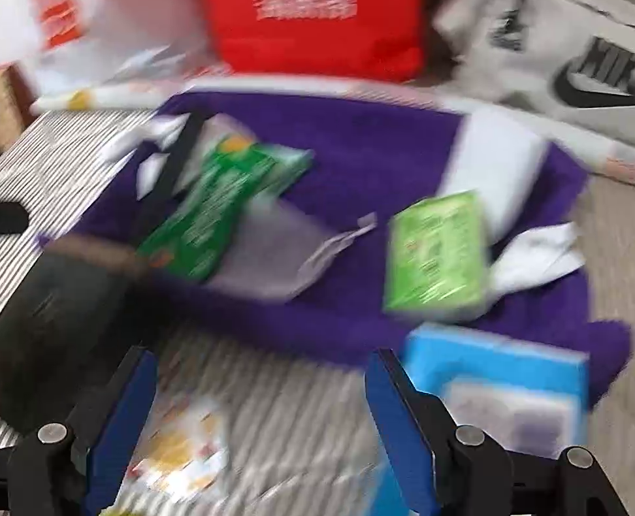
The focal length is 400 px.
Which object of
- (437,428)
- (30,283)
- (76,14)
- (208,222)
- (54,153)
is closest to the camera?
(437,428)

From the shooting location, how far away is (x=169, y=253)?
0.849ft

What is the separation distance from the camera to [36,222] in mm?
318

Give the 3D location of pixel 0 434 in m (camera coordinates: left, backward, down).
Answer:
(0.212, -0.193, 0.125)

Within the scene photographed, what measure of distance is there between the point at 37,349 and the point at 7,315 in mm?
41

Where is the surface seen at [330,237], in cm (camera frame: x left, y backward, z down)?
(-0.8, -26.5, -1.3)

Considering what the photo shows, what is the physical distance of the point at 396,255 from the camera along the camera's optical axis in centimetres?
23.8

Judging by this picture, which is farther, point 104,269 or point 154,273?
point 154,273

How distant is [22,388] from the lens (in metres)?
0.152

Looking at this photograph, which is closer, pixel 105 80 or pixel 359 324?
pixel 359 324

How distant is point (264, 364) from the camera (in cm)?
22.8

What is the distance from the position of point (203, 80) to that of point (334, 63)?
5.40 inches

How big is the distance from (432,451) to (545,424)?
10.3cm

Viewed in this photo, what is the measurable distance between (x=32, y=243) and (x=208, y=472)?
266mm

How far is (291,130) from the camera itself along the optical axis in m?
0.338

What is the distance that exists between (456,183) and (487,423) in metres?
0.155

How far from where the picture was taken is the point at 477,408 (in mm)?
147

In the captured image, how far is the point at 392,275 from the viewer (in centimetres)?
23.3

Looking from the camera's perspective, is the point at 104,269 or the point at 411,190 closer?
the point at 104,269

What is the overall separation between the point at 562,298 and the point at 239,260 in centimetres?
20.7

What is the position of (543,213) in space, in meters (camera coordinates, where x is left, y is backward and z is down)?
(-0.160, -0.249, -0.029)

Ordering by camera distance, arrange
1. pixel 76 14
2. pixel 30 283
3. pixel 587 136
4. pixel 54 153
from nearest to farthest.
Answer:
pixel 30 283 < pixel 587 136 < pixel 76 14 < pixel 54 153

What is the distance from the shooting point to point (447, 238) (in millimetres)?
220
